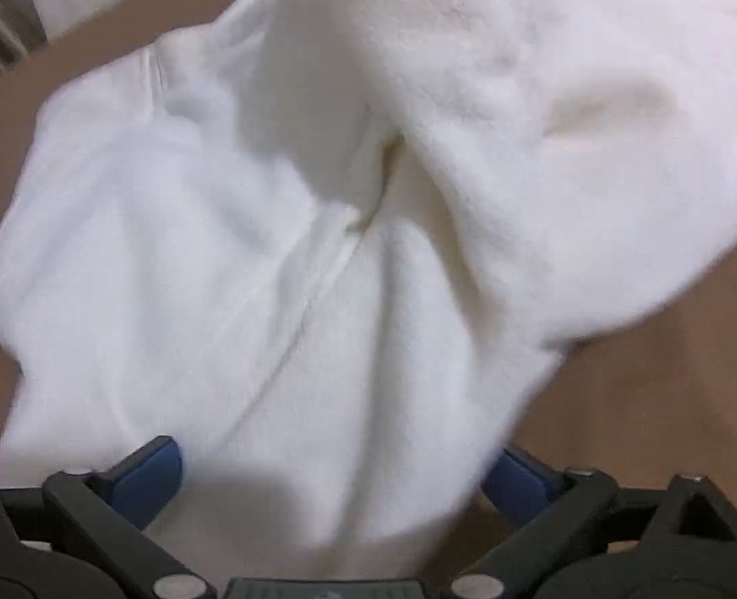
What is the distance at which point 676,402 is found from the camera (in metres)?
0.165

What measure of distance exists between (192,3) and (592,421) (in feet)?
1.741

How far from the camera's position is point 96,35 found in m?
0.513

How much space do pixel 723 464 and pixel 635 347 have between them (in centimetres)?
5.8

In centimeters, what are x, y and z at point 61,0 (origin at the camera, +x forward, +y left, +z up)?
(68.5, 53.6, 56.4)

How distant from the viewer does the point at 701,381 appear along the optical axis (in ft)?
0.545

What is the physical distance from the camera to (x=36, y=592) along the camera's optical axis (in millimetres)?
48

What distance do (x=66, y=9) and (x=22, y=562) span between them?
0.994 metres

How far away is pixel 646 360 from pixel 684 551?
129mm

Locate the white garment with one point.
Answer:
(353, 209)

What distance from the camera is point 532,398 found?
0.592 ft

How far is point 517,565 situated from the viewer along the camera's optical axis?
67mm

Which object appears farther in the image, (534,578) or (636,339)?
(636,339)

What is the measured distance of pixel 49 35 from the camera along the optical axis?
0.722m

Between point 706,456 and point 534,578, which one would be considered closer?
point 534,578

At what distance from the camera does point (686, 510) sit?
79 mm

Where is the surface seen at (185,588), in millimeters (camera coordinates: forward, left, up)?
(58, 24, -39)
